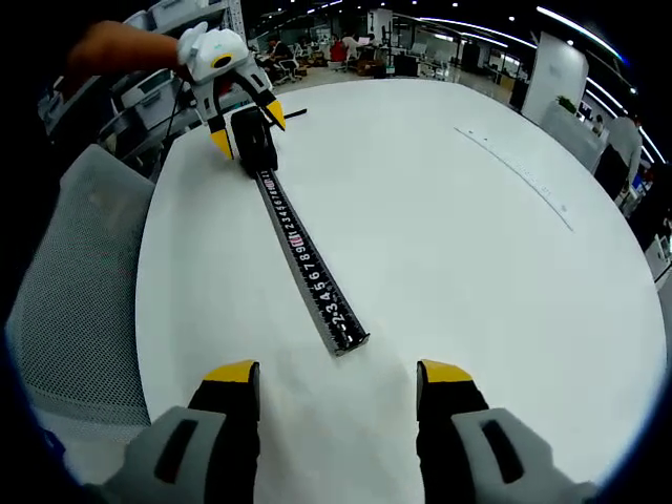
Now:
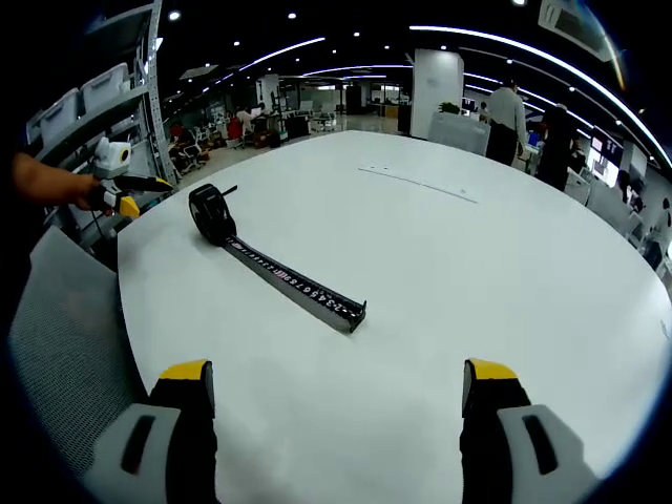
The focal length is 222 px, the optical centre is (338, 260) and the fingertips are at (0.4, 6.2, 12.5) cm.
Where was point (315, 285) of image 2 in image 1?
[326, 273]
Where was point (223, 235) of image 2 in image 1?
[259, 167]
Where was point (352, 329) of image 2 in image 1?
[343, 355]
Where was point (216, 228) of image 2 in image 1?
[252, 158]
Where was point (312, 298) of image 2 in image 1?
[313, 292]
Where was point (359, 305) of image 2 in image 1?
[362, 331]
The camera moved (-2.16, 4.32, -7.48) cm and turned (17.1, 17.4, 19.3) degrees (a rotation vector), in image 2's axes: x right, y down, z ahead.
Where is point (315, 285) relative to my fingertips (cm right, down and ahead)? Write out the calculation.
Same point in image 1: (326, 273)
Lens distortion: small
Without the rotation = (326, 273) rotated by (-17.1, -17.4, -19.3) degrees = (271, 361)
Shift in y = 361 - 285 = 76 px
Pixels from centre = 361 - 260 = 101 px
Depth = (focal length * move down - pixels from centre * move ahead) / shift = (222 * 4.32 - 101 * (-7.48)) / 76 = (959.04 - (-755.48)) / 76 = 1714.52 / 76 = 22.6 cm
Right of the camera = (x - centre x) * depth / focal length = (315 - 338) * 22.6 / 222 = -2.3 cm
Down from the camera = (y - centre y) * depth / focal length = (285 - 260) * 22.6 / 222 = 2.5 cm
From the fingertips = (right, down, depth) - fingertips = (-2.3, 2.5, 22.6) - (0.4, 6.2, 12.5) = (-2.7, -3.7, 10.1) cm
Is that point where the fingertips would close? no
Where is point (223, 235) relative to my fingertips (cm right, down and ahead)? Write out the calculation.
Same point in image 1: (259, 167)
Lens distortion: large, but it has little effect on this depth
Without the rotation = (259, 167) rotated by (-17.1, -17.4, -19.3) degrees = (160, 274)
Shift in x = 160 - 223 = -63 px
Pixels from centre = 160 - 338 = -178 px
Depth = (focal length * move right - pixels from centre * move ahead) / shift = (222 * (-2.16) - (-178) * (-7.48)) / (-63) = (-479.52 - 1331.44) / (-63) = -1810.96 / (-63) = 28.7 cm
Right of the camera ≈ -16.6 cm
Down from the camera ≈ -3.5 cm
From the fingertips = (right, down, depth) - fingertips = (-16.6, -3.5, 28.7) - (0.4, 6.2, 12.5) = (-17.0, -9.7, 16.2) cm
Is that point where the fingertips would close? no
